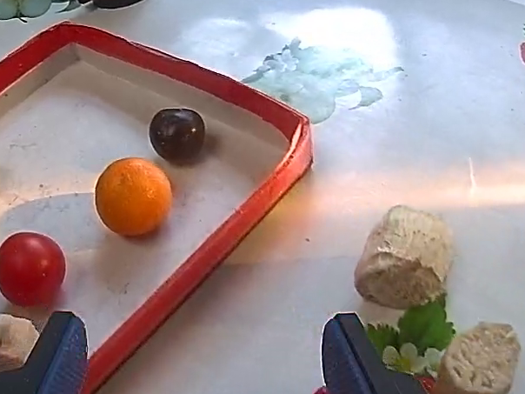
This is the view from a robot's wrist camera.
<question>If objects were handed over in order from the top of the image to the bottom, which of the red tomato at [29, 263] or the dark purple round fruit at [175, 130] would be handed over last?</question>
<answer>the red tomato</answer>
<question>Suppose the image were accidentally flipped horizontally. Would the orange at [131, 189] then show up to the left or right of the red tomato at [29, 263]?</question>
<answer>left</answer>
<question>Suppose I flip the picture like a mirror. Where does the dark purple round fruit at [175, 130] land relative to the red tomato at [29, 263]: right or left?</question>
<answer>left</answer>
